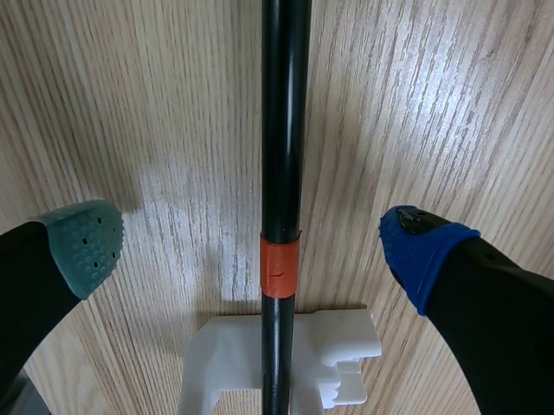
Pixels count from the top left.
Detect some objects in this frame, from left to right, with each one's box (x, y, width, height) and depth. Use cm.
- white plastic bracket: [177, 310, 205, 105]; 14.2 cm
- black rod: [261, 0, 51, 415]; 7.4 cm

